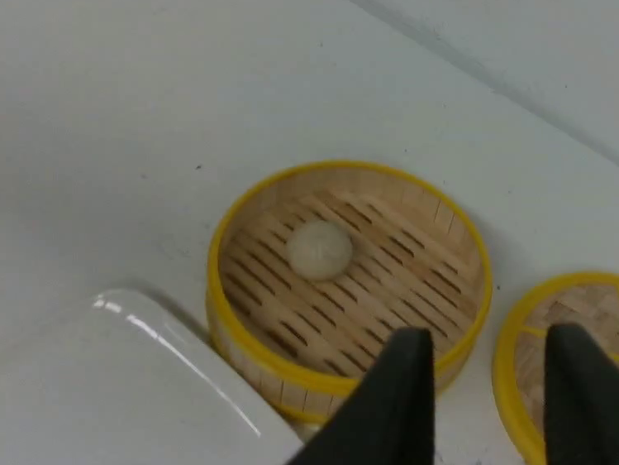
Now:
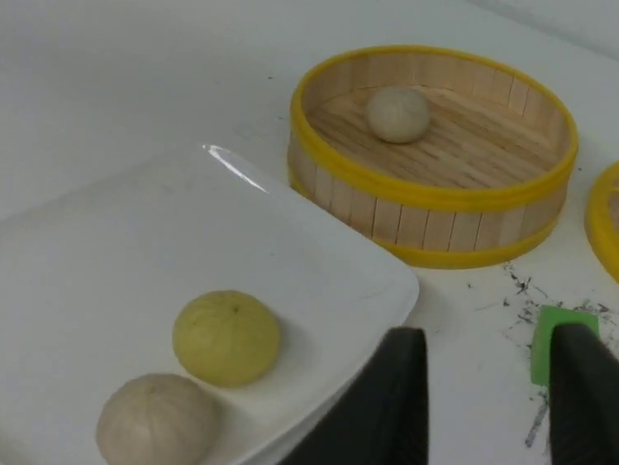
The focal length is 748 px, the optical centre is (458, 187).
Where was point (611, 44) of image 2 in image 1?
[553, 108]
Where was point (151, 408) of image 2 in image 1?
out of view
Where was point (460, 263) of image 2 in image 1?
hidden
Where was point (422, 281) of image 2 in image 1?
hidden
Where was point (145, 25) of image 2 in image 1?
[74, 89]
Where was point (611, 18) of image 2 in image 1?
[555, 85]
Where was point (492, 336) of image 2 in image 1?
out of view
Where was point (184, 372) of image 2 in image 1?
out of view
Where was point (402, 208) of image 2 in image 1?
[307, 391]
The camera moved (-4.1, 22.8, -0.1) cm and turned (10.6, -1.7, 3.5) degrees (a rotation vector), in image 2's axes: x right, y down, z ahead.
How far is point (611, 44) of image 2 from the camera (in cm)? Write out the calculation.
Match in image 1: (553, 108)
Lens distortion: small
Without the rotation = (553, 108) rotated by (-10.6, 1.7, -3.5) degrees = (575, 240)
Parallax in y = 240 − 44 = 196 px
Pixels from centre = 240 − 187 = 53 px
Depth = (focal length × move down − pixels from centre × move ahead) / parallax = (748 × 22.8 − 53 × (-0.1)) / 196 = (17054.4 − (-5.3)) / 196 = 17059.7 / 196 = 87.0 cm
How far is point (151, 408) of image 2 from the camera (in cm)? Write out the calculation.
Match in image 1: out of view, so can't triangulate
Depth ≈ 34.2 cm
